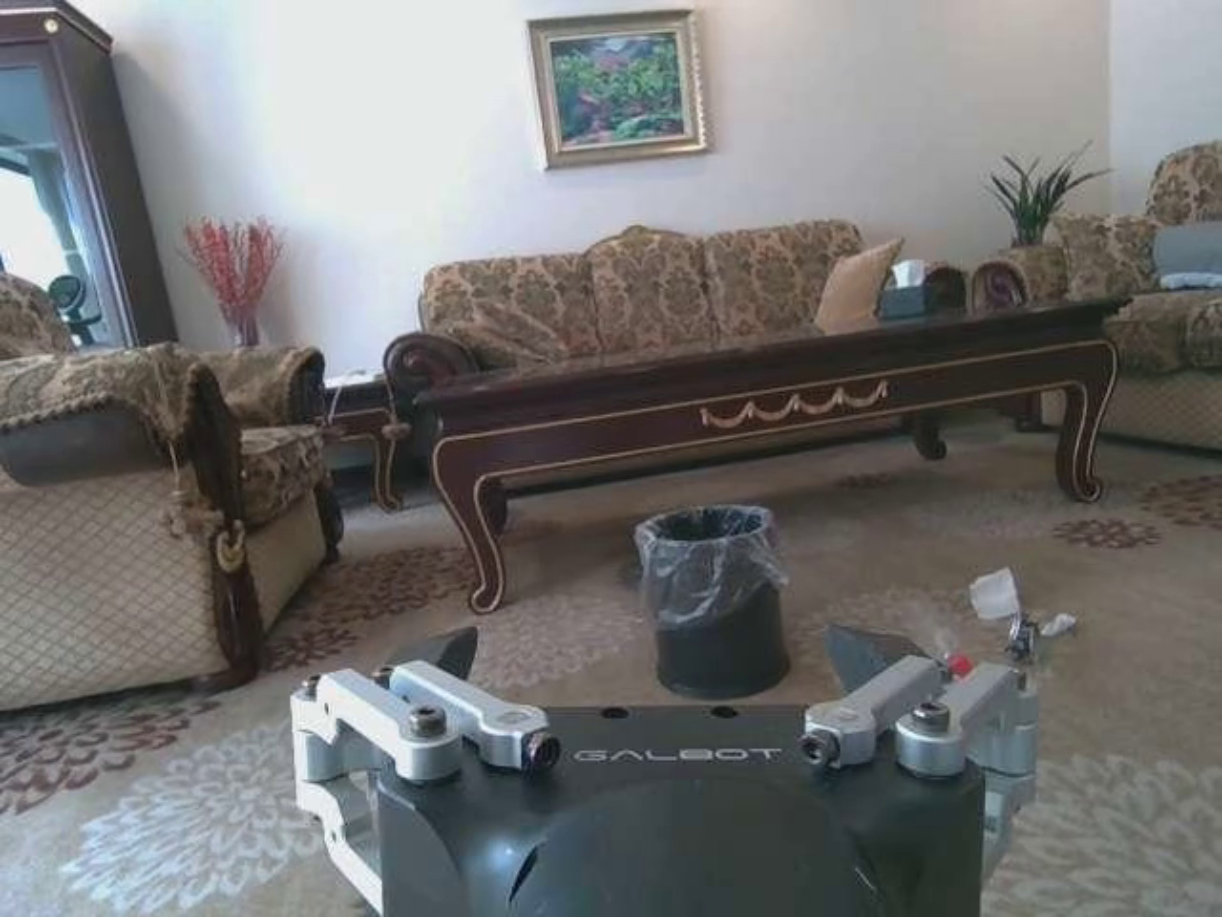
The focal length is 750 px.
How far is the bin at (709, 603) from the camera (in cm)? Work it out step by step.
Actual size: about 21.2 cm
Opposite edges: (648, 611), (780, 594)
Apparent size = sqrt((780 - 648)^2 + (611 - 594)^2) = 133 px
Distance from the camera = focal length * actual size / apparent size = 750 * 21.2 / 133 = 119.5 cm
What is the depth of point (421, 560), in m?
2.19
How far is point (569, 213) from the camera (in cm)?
359.0
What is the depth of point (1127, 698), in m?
1.04
